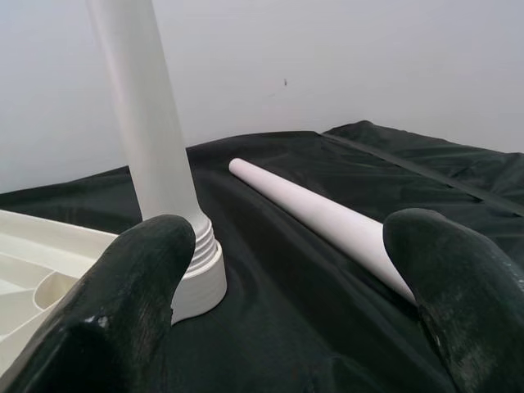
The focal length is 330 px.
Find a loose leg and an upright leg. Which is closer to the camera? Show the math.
Loose leg: pixel (327, 222), depth ≈ 30.0 cm
Upright leg: pixel (143, 123), depth ≈ 21.0 cm
Depths: 21.0 < 30.0
Closer to the camera: upright leg
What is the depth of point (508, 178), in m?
0.39
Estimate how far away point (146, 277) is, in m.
0.07
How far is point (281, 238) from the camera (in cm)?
32.8
